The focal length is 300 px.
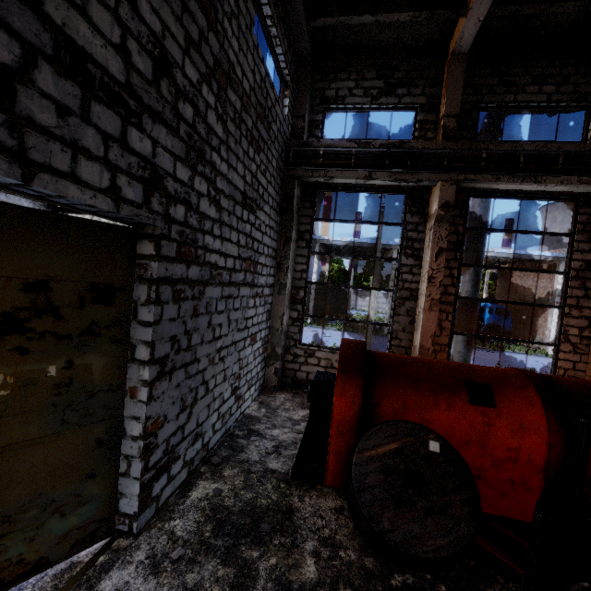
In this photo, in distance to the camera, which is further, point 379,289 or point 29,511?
point 379,289

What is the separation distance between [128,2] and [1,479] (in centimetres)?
469

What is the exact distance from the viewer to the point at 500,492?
181 inches

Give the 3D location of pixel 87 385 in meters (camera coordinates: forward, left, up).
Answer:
(3.33, 2.35, -1.02)

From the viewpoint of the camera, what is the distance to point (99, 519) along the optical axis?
358 centimetres

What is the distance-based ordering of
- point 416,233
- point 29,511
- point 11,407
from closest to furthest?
1. point 11,407
2. point 29,511
3. point 416,233

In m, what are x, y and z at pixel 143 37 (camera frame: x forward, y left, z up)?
(2.95, 1.52, 2.58)

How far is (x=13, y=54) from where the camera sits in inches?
75.1

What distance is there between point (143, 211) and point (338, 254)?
6.88 m

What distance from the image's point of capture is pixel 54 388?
3107 millimetres

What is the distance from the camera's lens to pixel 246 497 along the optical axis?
4.62 metres

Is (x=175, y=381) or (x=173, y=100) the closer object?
(x=173, y=100)

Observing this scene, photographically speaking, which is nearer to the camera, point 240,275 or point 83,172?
point 83,172

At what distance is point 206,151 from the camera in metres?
4.34

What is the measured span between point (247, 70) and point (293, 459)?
740 centimetres

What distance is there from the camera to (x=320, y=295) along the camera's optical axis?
105 ft

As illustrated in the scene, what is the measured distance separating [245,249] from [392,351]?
5647 millimetres

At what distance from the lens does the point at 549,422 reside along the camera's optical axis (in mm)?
4527

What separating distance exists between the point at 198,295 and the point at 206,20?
12.4 ft

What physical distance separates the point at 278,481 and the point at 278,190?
6.95 metres

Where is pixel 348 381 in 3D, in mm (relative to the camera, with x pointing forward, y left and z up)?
(5000, -898, -1461)

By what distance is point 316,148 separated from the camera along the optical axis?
27.7 ft

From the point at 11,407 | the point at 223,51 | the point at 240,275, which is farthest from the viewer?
the point at 240,275
